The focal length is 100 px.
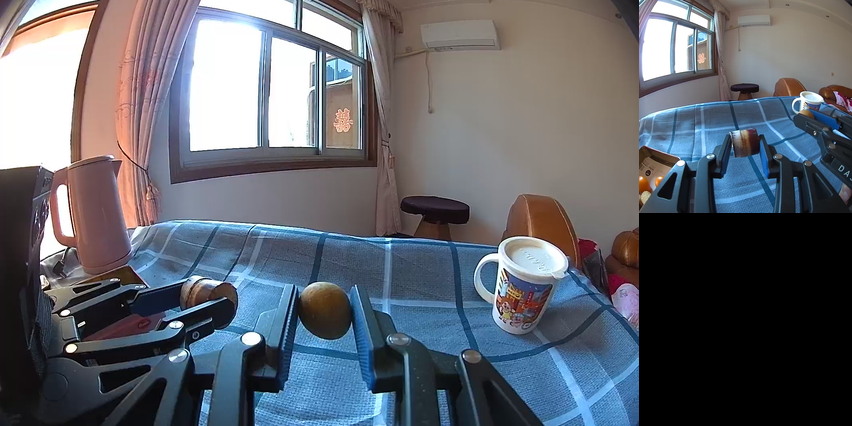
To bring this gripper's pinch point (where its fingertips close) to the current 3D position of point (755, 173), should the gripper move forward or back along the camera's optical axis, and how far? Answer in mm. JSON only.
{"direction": "forward", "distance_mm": 30}

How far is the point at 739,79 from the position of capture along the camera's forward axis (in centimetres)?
246.5

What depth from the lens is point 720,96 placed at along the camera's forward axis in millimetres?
2404

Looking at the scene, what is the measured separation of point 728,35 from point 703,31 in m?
0.784

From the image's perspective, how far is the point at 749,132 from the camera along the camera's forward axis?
11.2cm

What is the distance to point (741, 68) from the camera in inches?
92.99

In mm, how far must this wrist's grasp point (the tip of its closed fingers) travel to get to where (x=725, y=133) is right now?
159

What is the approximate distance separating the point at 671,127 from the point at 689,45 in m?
1.710

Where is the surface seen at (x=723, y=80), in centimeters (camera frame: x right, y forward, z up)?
(-50.1, 226.8, 62.2)

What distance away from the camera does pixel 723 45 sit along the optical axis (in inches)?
85.00

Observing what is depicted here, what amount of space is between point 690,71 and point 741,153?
1.753 m

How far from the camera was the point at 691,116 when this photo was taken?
0.993 ft

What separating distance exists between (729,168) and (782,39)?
2630mm

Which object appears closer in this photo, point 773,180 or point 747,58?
point 773,180

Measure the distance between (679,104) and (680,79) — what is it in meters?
0.354

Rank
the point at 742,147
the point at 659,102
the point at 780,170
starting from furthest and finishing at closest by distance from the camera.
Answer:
1. the point at 659,102
2. the point at 742,147
3. the point at 780,170

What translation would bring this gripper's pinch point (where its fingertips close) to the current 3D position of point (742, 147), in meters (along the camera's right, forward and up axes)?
(-0.002, -0.028, -0.001)

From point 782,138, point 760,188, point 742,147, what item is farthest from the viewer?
point 782,138

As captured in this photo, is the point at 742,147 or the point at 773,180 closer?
the point at 742,147

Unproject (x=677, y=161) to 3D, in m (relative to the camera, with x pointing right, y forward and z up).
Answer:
(-0.132, 0.137, -0.103)

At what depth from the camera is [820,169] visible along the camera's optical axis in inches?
5.27

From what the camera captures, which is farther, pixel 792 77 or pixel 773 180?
pixel 792 77

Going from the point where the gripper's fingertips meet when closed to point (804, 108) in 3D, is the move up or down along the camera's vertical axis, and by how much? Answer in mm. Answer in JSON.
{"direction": "up", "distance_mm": 36}

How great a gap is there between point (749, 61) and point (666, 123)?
2350 mm

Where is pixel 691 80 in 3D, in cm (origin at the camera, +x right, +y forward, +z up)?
(-85.8, 139.8, 41.7)

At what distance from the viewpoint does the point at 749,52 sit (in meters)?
2.195

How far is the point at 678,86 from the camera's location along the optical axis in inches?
44.56
